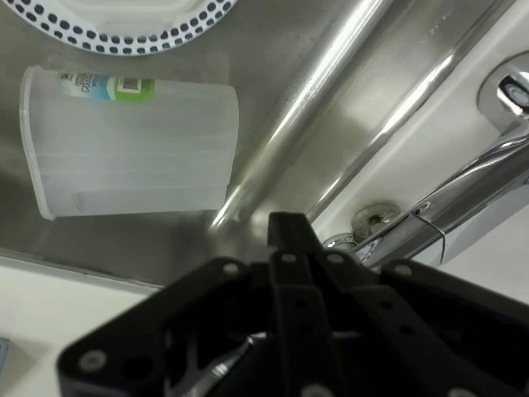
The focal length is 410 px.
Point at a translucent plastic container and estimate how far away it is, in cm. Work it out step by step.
Location: (136, 151)
Opposite edges: (22, 141), (232, 161)
Apparent size = √((232 - 22)² + (161 - 141)²) = 211 px
Actual size ≈ 20.7 cm
Distance = focal length · actual size / apparent size = 410 · 20.7 / 211 = 40.2 cm
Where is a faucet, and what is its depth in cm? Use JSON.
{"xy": [500, 166], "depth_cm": 25.4}
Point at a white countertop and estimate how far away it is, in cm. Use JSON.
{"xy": [73, 319], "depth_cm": 50.2}
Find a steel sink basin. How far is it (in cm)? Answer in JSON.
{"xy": [163, 242], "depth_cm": 54.0}
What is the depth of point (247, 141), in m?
0.493
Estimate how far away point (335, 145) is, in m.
0.439
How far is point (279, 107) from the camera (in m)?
0.464
